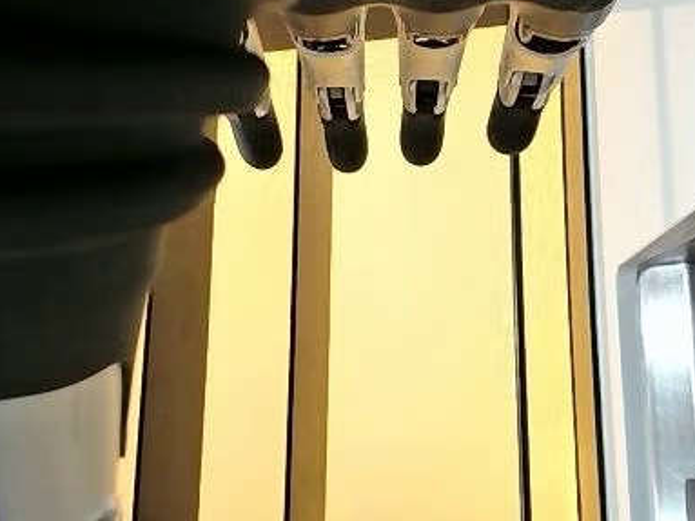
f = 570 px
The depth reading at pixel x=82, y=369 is 0.063 m.
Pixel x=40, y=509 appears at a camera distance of 0.068 m.
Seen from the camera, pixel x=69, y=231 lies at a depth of 0.053 m.
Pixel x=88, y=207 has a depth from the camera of 0.053 m.
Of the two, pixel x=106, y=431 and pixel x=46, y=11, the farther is pixel x=106, y=431.
